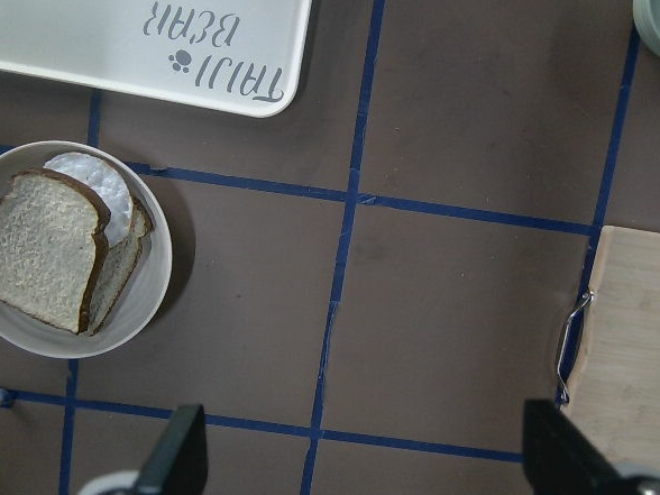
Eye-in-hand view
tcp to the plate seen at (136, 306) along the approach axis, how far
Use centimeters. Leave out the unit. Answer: 32.6
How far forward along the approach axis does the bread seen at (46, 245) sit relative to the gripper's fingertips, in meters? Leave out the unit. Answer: 0.296
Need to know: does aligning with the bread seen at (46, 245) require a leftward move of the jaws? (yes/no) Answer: Yes
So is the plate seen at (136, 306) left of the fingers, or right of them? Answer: left
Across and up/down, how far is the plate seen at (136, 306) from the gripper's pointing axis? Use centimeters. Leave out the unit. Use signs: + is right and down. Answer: [-18.8, 5.5]
